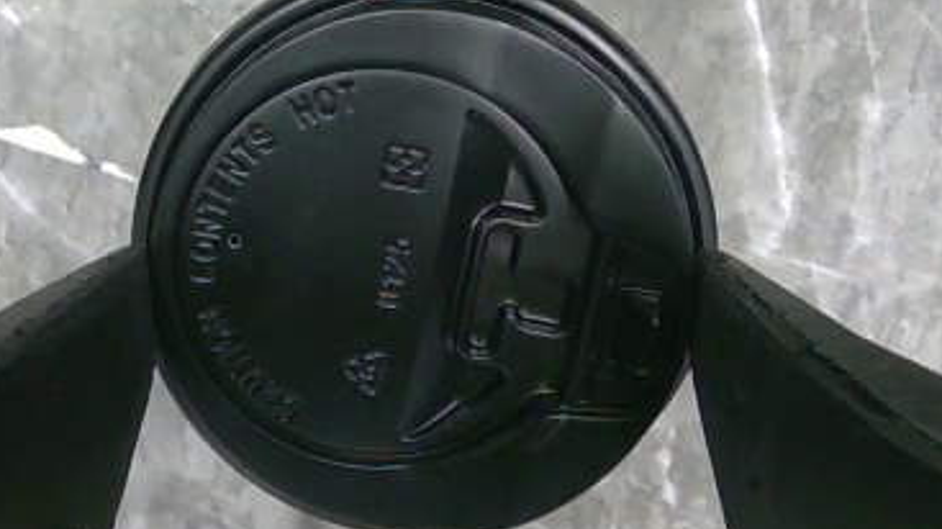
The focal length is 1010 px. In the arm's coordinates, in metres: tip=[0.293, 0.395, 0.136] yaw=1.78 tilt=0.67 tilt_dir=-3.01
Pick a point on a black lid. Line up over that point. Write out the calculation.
Black lid: at (422, 219)
Going straight down, the gripper lands at: (420, 273)
Error right in the image ≈ 0.001 m
Error up in the image ≈ 0.009 m
Image right, in the arm's axes = (cos(yaw), sin(yaw)) = (cos(1.78), sin(1.78)) = (-0.208, 0.978)
Image up, in the arm's axes = (-sin(yaw), cos(yaw)) = (-0.978, -0.208)
Move = error right * image right + error up * image up = 0.001 * (-0.208, 0.978) + 0.009 * (-0.978, -0.208) = (-0.009, -0.001) m
Target = tip + move = (0.293, 0.395) + (-0.009, -0.001) = (0.284, 0.394) m
Distance to move = sqrt((-0.009)^2 + (-0.001)^2) = 0.009 m
Already lined up (within 0.02 m)? 0.009 < 0.02, so yes
